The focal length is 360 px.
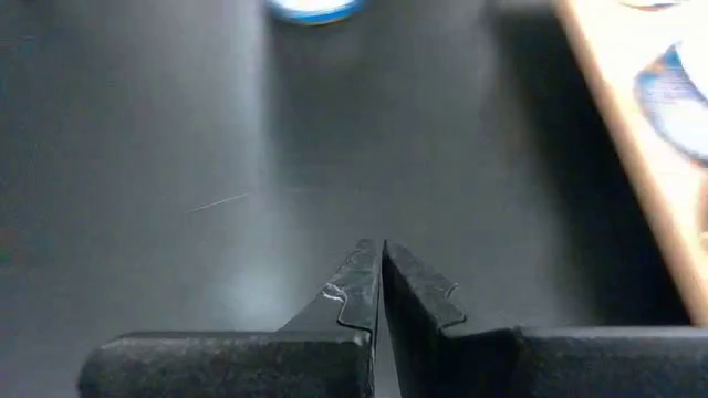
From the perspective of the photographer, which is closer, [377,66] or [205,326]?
[205,326]

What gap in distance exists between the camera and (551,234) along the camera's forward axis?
21.8 centimetres

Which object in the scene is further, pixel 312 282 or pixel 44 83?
pixel 44 83

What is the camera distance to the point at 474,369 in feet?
0.154

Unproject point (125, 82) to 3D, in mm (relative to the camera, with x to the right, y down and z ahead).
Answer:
(-149, -75, 233)

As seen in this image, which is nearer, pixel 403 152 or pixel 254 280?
pixel 254 280

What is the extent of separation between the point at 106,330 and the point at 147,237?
49 millimetres

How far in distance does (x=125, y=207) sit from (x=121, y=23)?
140 mm

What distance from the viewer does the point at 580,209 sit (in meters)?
0.226

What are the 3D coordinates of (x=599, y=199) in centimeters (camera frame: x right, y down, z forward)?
(15.8, 0.2, 22.9)

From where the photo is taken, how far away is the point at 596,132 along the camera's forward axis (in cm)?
24.9

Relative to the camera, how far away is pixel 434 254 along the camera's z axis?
8.15 inches

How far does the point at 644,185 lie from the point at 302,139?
0.644 feet

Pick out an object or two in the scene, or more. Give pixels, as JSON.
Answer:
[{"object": "blue-labelled can", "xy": [315, 10]}]

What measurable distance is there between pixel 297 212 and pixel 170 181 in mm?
76

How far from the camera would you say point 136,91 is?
0.231 m

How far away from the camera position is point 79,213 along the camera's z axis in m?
0.199

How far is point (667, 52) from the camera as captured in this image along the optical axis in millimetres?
190
